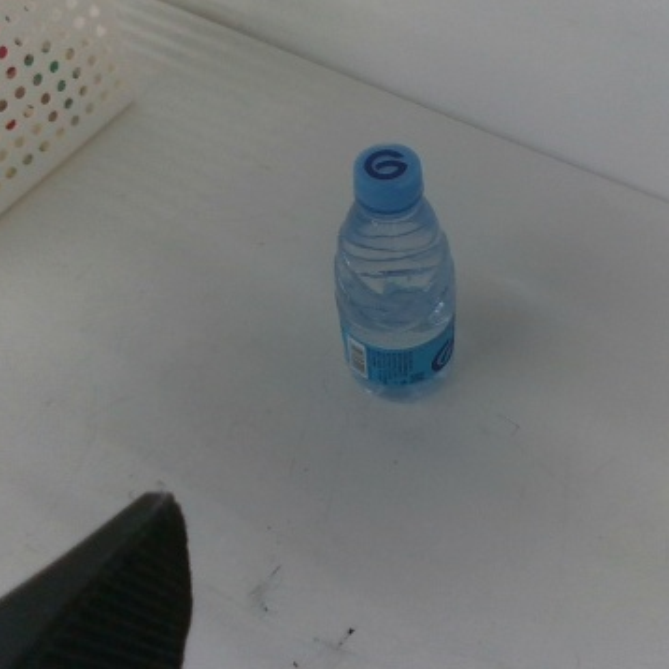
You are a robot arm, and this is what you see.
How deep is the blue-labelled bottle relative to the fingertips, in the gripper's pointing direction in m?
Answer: About 0.290 m
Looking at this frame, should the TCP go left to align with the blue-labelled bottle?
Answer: Yes
